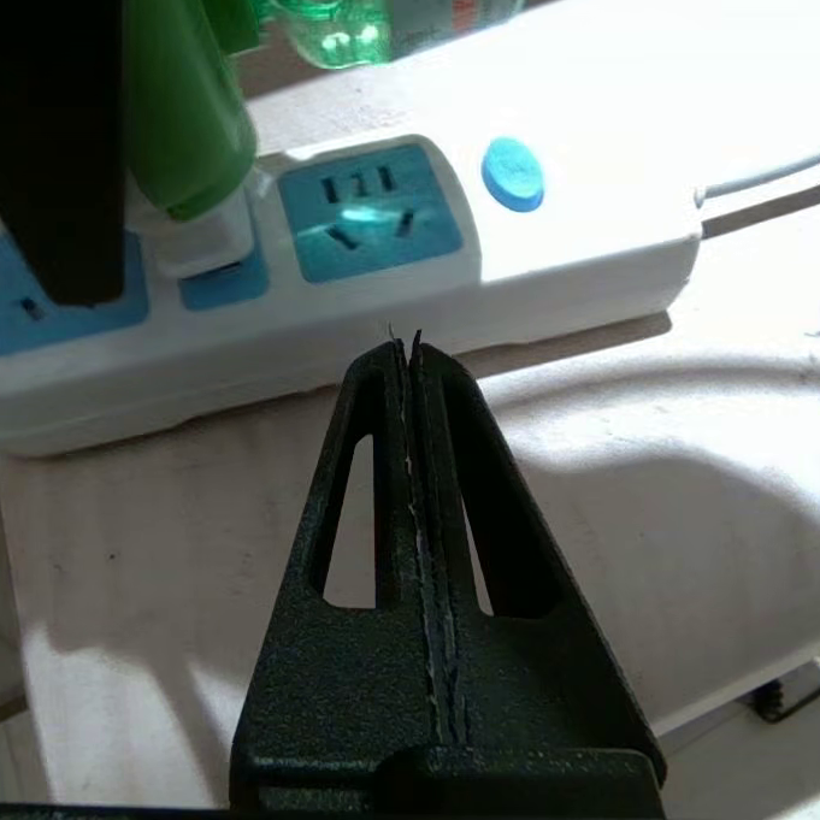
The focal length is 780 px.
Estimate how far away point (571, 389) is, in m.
0.23
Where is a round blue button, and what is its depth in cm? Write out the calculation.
Position in the image: (512, 175)
Edge pixels: (482, 173), (543, 173)
Size in the image = 543 - 482 = 61 px
Real size ≈ 1.5 cm
Distance = focal length * real size / size in the image = 780 * 1.5 / 61 = 19.2 cm
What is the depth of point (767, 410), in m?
0.22
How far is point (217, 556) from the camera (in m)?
0.21
